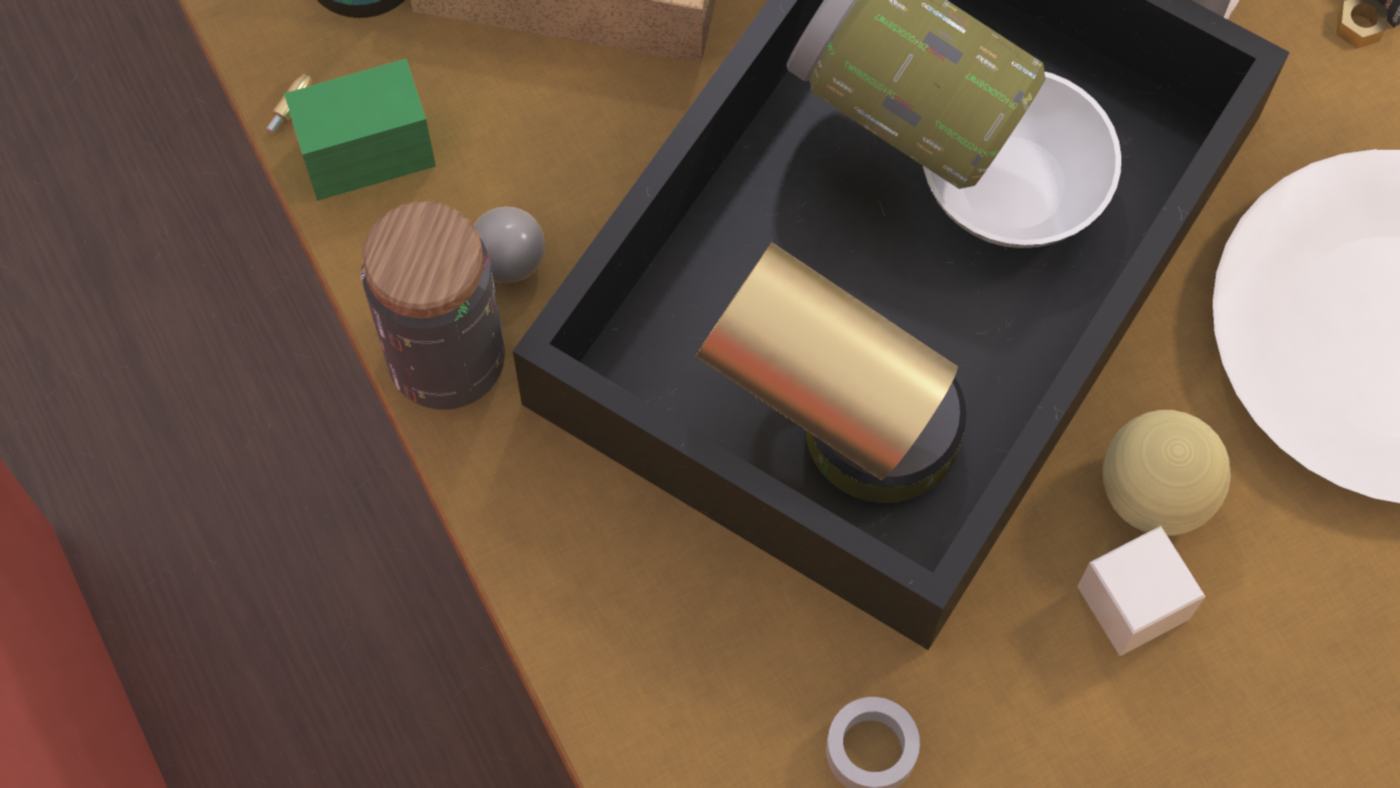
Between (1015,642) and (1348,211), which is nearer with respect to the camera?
(1015,642)

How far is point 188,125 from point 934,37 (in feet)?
3.63

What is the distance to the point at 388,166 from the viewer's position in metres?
1.34

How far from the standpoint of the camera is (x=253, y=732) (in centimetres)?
196.0

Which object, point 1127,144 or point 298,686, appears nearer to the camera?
point 1127,144

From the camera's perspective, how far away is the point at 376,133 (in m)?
1.30

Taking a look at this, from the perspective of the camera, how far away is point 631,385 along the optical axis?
4.267 feet

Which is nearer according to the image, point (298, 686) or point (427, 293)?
point (427, 293)

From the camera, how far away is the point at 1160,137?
1361mm

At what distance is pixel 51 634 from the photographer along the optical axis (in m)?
1.65

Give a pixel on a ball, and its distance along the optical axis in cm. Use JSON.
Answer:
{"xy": [511, 243], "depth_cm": 129.1}

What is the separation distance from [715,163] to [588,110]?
0.09 metres

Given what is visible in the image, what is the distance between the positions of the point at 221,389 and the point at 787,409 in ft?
3.29

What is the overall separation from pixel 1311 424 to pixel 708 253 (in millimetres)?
346

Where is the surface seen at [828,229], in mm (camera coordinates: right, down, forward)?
(73, -93, 1338)

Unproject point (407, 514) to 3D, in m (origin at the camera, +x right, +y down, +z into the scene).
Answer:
(-0.252, 0.104, 2.034)

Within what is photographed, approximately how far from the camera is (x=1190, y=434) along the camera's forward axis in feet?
4.02

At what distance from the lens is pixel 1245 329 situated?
130.2cm
